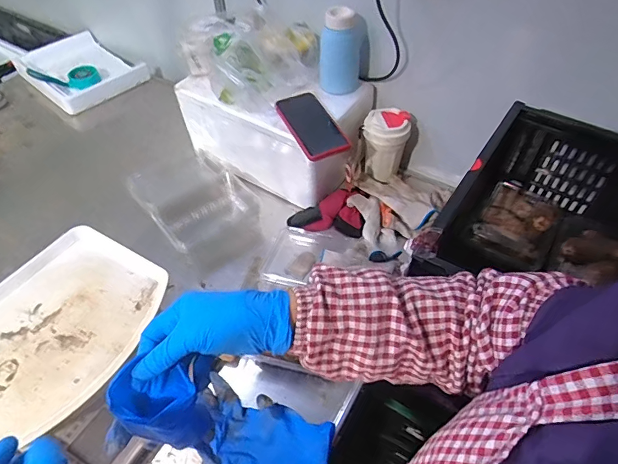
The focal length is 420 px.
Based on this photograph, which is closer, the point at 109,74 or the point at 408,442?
the point at 408,442

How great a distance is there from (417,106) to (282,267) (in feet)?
1.485

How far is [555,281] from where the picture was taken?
1.109 feet

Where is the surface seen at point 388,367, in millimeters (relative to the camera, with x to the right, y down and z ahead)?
(71, 120, 368)

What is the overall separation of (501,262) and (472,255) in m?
0.048

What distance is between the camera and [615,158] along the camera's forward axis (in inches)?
25.42

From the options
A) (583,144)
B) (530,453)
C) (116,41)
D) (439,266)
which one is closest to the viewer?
(530,453)

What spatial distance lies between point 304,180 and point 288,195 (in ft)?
0.272

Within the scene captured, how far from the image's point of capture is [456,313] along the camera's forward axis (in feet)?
1.205

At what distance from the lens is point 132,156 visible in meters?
1.053

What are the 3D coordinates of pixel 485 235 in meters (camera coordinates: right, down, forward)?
(0.299, 0.005, 0.696)

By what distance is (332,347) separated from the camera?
36.4cm

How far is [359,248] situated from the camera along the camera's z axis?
759 mm

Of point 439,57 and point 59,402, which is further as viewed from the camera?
point 439,57

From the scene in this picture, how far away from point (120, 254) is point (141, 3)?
0.872 metres

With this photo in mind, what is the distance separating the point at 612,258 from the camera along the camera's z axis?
2.257ft

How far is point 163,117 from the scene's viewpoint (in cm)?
107.5

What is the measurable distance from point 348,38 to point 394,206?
0.311 m

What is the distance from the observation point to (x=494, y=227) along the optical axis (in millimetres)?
736

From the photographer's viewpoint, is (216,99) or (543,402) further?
(216,99)

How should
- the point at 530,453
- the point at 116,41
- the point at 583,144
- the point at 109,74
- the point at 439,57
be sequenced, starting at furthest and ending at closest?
1. the point at 116,41
2. the point at 109,74
3. the point at 439,57
4. the point at 583,144
5. the point at 530,453

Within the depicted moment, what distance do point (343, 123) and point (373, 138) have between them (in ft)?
0.217

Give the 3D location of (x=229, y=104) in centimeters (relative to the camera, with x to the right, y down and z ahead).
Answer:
(-14.7, -23.6, 78.0)
